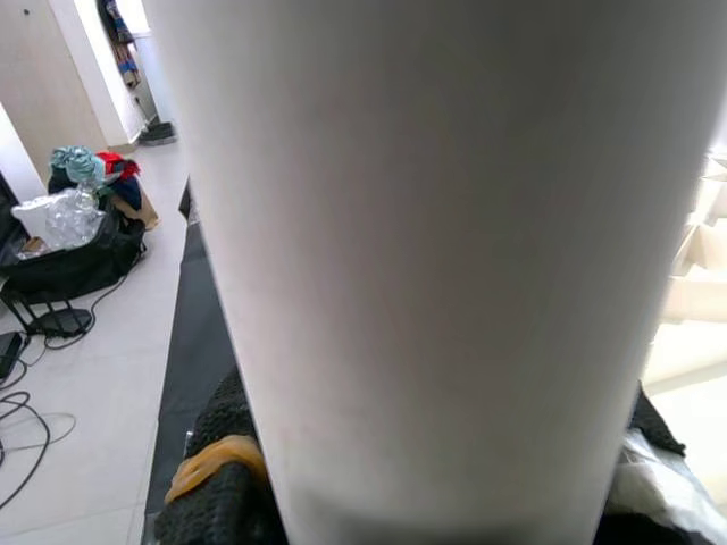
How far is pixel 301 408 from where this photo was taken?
61 millimetres

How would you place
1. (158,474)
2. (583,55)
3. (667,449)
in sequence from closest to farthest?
(583,55) < (667,449) < (158,474)

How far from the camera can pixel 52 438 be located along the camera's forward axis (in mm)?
1129

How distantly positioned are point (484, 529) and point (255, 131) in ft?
0.21

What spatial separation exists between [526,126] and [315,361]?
36 millimetres

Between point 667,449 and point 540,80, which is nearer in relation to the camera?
point 540,80

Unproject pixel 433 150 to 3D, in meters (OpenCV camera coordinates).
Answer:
(0.007, -0.012, 0.047)

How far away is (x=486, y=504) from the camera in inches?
2.49

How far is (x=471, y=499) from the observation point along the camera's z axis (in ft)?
0.21

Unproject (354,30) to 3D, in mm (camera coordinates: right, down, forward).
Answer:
(-1, -23, 44)

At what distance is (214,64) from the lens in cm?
4.9

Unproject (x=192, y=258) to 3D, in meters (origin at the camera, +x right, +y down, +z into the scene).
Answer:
(-0.179, -0.010, 0.484)

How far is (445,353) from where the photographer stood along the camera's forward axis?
2.08 inches

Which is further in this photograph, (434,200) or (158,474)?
(158,474)

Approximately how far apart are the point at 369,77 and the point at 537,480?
2.21 inches

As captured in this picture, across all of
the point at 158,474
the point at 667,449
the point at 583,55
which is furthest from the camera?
the point at 158,474

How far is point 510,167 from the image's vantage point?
1.85 inches

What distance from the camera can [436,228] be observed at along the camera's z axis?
4.9cm

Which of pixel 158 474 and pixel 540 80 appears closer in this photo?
pixel 540 80

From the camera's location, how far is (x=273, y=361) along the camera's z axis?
6.0 centimetres

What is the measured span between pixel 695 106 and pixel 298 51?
4.2 centimetres

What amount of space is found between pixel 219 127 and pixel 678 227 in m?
0.06
